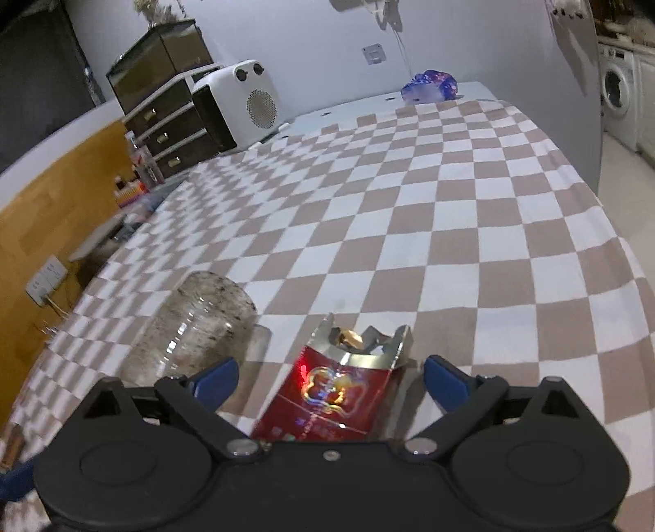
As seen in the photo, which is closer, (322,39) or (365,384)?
(365,384)

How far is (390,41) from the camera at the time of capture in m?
0.621

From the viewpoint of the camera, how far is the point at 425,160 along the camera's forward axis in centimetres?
33.0

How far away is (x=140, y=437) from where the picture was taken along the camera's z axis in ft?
0.167

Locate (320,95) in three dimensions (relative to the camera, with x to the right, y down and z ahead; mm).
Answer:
(-43, -572, 801)

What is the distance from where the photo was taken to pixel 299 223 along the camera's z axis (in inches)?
12.53

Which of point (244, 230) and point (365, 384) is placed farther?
point (244, 230)

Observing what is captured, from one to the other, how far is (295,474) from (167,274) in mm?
371

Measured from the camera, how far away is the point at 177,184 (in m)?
0.788

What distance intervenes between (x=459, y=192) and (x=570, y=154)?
2.606ft

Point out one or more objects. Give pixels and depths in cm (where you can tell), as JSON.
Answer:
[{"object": "washing machine", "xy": [618, 94]}, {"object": "torn red cigarette pack", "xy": [331, 397], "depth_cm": 11.4}]

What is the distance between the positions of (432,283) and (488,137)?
274 millimetres

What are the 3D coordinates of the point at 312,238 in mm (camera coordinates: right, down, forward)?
(-20, -42, 285)

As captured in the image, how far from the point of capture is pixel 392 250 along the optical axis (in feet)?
0.767

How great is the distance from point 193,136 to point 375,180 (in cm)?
68.8

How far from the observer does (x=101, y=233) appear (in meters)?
0.756

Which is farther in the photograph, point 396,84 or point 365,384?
point 396,84

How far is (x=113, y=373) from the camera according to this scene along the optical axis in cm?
24.2
